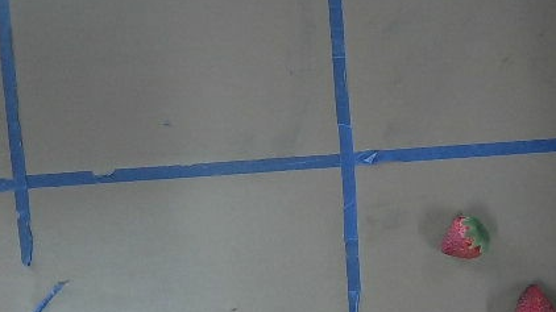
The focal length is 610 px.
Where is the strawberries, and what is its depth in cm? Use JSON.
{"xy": [464, 238], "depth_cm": 43.9}
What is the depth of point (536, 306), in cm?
45.4
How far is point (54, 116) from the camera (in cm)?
44.8
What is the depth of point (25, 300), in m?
0.462
